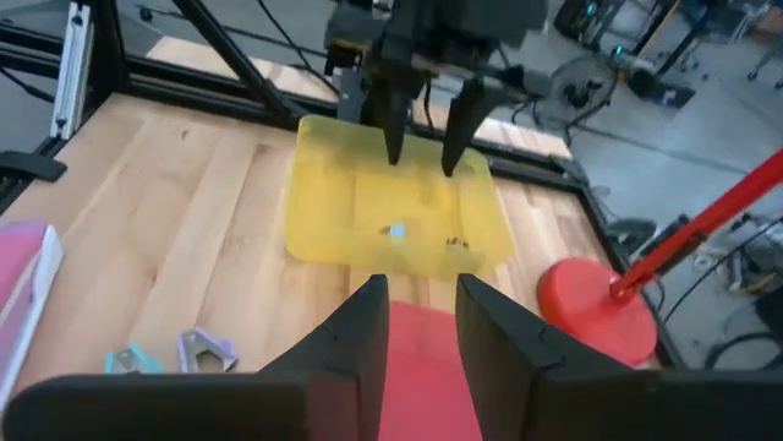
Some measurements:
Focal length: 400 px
Input: Is the horizontal gap from the pink stapler to the left edge bigger than half the image width? Return JSON.
Output: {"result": "no"}
Input: If this image were rotated 180 degrees, which side of the pink stapler would the gripper be on, left or right? Return JSON.
Output: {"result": "left"}
